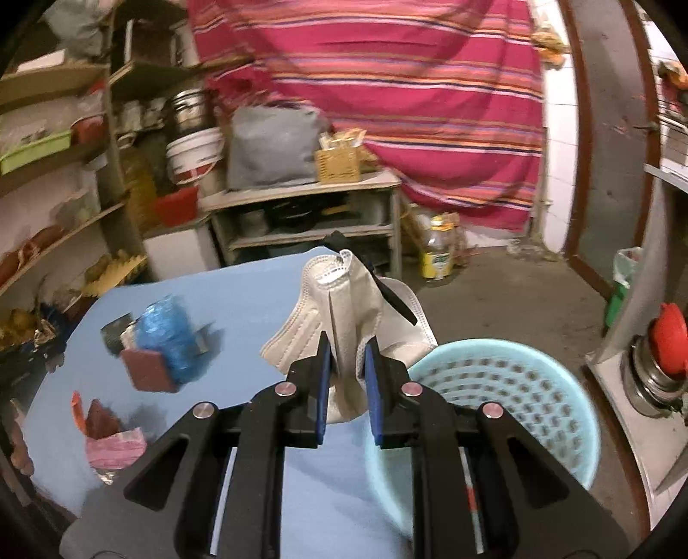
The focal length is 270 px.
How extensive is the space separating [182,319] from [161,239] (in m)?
0.843

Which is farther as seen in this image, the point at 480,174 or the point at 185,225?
the point at 480,174

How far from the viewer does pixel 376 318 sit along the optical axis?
0.124m

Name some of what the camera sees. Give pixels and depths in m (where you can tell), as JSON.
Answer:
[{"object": "red-topped metal container", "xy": [658, 357]}, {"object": "blue plastic bag", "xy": [172, 340], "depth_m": 0.288}, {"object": "white face mask", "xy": [344, 301], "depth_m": 0.116}, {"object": "light blue plastic basket", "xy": [508, 387], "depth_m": 0.282}, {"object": "pink wrapper", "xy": [114, 447]}, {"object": "orange wrapper", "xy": [78, 411]}]

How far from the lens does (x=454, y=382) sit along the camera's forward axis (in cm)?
30.6

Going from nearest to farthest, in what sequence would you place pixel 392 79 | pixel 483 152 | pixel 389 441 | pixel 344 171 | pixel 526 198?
pixel 389 441 < pixel 344 171 < pixel 392 79 < pixel 483 152 < pixel 526 198

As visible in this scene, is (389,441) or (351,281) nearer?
(389,441)

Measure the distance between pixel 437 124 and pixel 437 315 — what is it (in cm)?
92.1

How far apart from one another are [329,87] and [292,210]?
2.080 ft

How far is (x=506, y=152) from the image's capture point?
1.135 metres

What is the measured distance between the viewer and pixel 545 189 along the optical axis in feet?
4.133

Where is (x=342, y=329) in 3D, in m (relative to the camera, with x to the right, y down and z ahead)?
(0.000, 0.024, 0.116)

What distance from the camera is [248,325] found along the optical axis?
394mm

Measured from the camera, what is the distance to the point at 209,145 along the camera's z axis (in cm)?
102.0

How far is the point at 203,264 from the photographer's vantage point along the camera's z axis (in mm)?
984

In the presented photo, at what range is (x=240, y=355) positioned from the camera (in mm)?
341

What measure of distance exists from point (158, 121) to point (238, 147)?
595 mm

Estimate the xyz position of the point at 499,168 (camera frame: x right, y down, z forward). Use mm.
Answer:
(851, -578, 1190)
